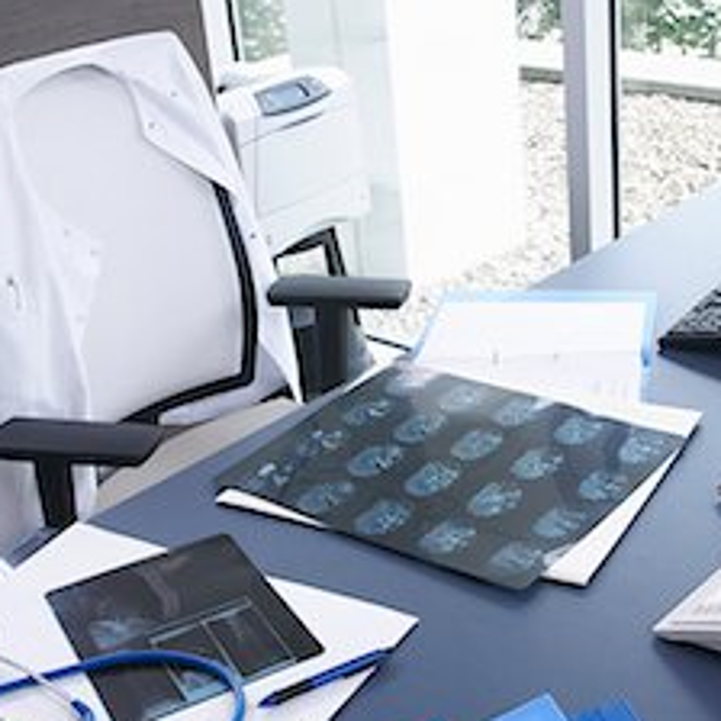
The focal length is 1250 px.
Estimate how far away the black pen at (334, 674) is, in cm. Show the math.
Edge pixels: (259, 703), (393, 651)
Real span across the view ≈ 12.2 cm
Span in pixels = √((393 − 259)² + (703 − 651)²) = 144 px
Depth = focal length × real span / span in pixels = 1250 × 12.2 / 144 = 105.9 cm
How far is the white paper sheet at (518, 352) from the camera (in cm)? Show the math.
Edge pixels: (428, 320), (653, 350)
Real span across the view ≈ 29.4 cm
Span in pixels = √((653 − 428)² + (350 − 320)²) = 227 px
Depth = focal length × real span / span in pixels = 1250 × 29.4 / 227 = 161.9 cm
